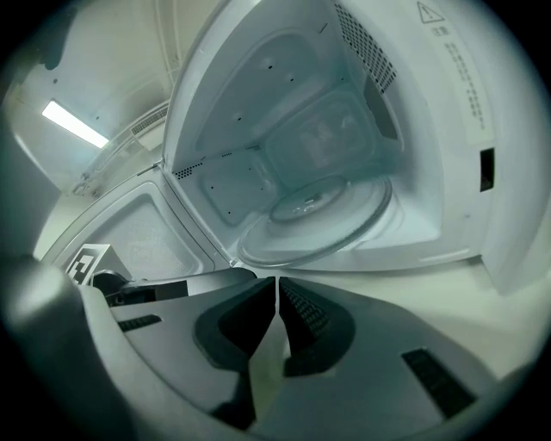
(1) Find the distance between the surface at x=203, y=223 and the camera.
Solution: 8.4 inches
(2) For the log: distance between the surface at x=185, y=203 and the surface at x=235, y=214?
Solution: 4.0 inches
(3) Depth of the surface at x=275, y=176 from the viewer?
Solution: 15.1 inches
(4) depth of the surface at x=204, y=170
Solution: 9.0 inches
